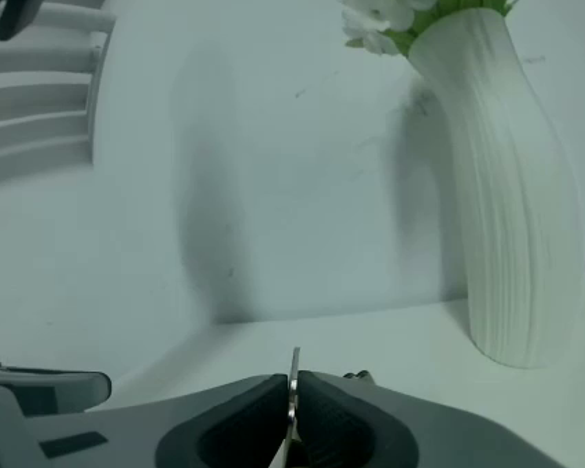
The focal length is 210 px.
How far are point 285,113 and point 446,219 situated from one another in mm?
244

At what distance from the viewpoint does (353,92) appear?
0.753 feet

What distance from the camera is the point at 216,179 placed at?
0.364 meters

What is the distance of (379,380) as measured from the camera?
0.450ft

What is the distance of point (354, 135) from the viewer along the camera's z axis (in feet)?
0.786

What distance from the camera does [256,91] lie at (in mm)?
291

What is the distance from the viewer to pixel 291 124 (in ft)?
0.907

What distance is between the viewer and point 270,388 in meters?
0.079

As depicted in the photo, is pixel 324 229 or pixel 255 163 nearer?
pixel 324 229

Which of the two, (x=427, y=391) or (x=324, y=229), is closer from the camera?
(x=427, y=391)

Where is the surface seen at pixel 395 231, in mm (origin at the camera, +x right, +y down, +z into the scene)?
(123, -5, 233)

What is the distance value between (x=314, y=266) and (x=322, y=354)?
127mm

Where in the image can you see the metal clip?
(293,366)

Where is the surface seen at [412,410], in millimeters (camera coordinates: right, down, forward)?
(43, 62, 51)

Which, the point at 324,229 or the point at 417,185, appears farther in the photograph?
the point at 324,229

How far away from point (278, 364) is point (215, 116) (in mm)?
398

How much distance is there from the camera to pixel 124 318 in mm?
553

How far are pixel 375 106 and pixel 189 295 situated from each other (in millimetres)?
549
